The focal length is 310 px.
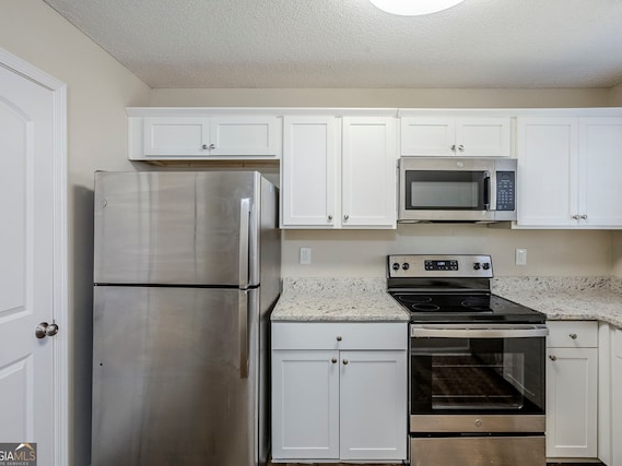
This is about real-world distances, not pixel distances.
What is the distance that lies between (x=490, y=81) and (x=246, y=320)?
229 cm

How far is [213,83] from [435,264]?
210 cm

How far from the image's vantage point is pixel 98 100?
5.95 feet

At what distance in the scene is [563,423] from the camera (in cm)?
175

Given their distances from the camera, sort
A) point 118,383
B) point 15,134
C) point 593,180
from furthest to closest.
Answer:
1. point 593,180
2. point 118,383
3. point 15,134

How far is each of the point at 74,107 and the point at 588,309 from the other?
3.07 metres

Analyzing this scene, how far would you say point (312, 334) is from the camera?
1.78 meters

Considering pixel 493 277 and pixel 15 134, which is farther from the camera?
pixel 493 277

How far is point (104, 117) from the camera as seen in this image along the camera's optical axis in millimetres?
1851

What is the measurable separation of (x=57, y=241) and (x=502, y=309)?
241 cm

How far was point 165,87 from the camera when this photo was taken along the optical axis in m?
2.38

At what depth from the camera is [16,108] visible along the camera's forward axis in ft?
4.42

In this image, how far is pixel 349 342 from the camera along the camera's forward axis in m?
1.77

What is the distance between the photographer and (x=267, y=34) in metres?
1.70

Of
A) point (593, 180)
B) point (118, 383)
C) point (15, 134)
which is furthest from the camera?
point (593, 180)

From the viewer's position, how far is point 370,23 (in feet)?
5.18

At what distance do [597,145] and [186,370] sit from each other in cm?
282

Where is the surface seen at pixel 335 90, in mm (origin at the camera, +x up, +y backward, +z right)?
(1072, -2337, 181)

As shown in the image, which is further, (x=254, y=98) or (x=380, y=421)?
(x=254, y=98)

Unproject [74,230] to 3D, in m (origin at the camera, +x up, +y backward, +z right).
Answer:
(0.01, -1.63, -1.21)

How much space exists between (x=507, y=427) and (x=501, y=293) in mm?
923

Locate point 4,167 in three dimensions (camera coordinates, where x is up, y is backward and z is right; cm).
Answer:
(27, -130, -125)
